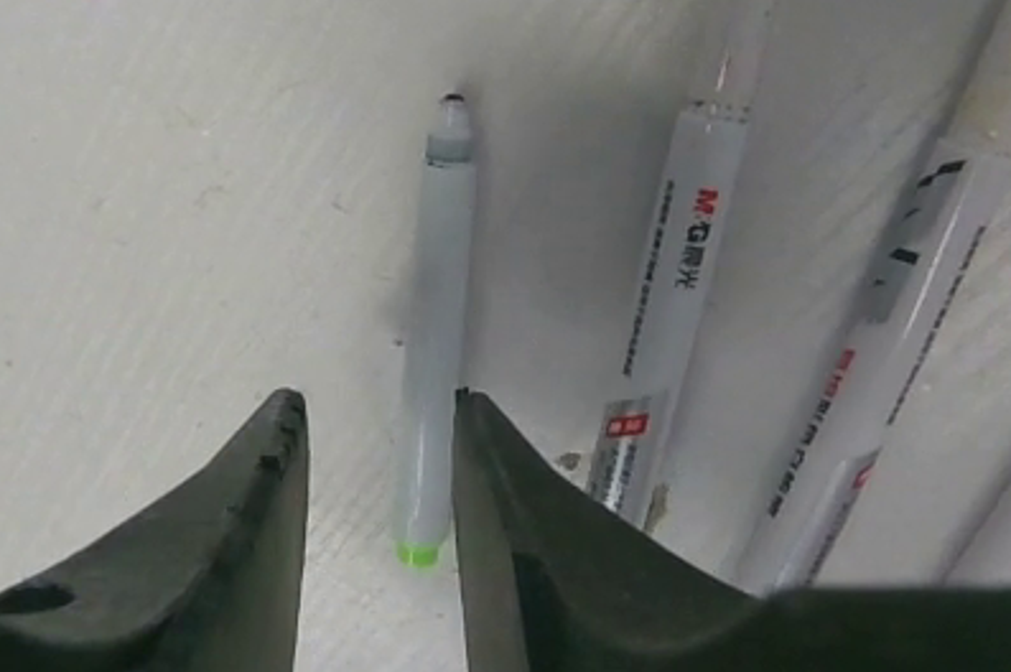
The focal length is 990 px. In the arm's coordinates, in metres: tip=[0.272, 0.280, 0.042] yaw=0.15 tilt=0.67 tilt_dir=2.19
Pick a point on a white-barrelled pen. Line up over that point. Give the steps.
White-barrelled pen: at (434, 344)
Spot straight below the gripper: (430, 359)
Gap right in the image: about 0.000 m
Gap up in the image: about 0.003 m
Image right, in the arm's axes = (cos(yaw), sin(yaw)) = (cos(0.15), sin(0.15)) = (0.989, 0.149)
Image up, in the arm's axes = (-sin(yaw), cos(yaw)) = (-0.149, 0.989)
Move = gap right * image right + gap up * image up = 0.000 * (0.989, 0.149) + 0.003 * (-0.149, 0.989) = (0.000, 0.003) m
New position = tip + move = (0.272, 0.280) + (0.000, 0.003) = (0.272, 0.283) m
Distance to move = sqrt(0.000^2 + 0.003^2) = 0.003 m
Lined up before the move (within 0.02 m)? 0.003 < 0.02, so yes
